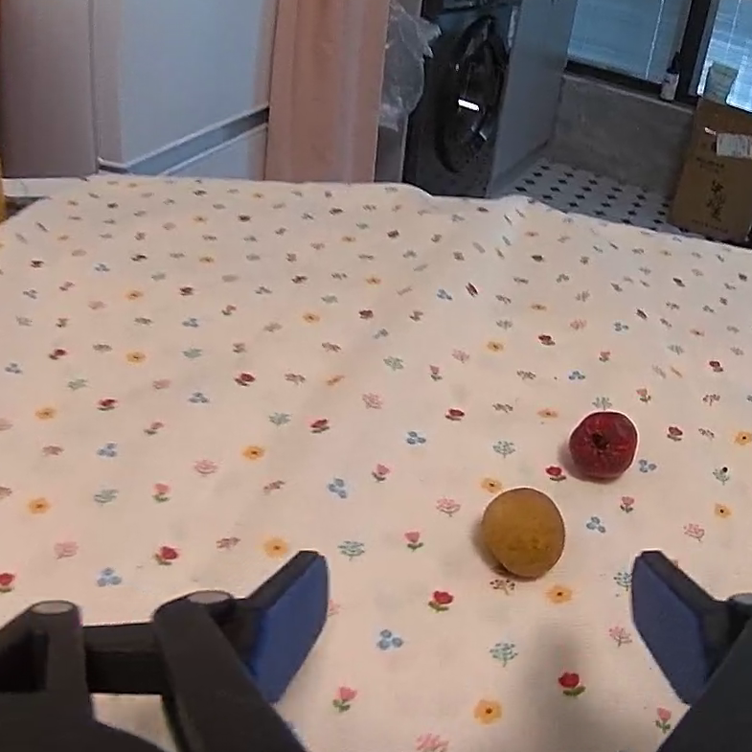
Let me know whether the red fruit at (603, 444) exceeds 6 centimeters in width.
no
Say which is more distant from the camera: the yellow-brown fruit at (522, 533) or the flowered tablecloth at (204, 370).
flowered tablecloth
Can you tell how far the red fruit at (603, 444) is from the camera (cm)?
25.4
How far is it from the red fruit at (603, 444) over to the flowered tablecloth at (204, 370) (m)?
0.158
